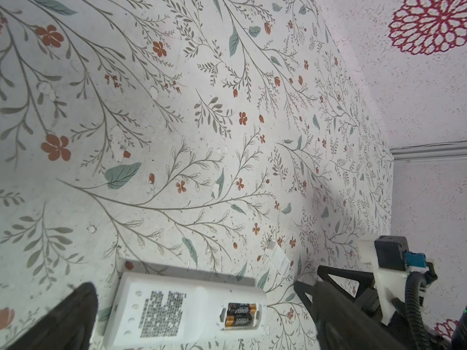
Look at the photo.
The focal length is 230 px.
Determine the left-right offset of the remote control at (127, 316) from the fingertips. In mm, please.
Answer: left: 59
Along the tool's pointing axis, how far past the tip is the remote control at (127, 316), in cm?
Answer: 4.5
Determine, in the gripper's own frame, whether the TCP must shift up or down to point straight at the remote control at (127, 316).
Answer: down
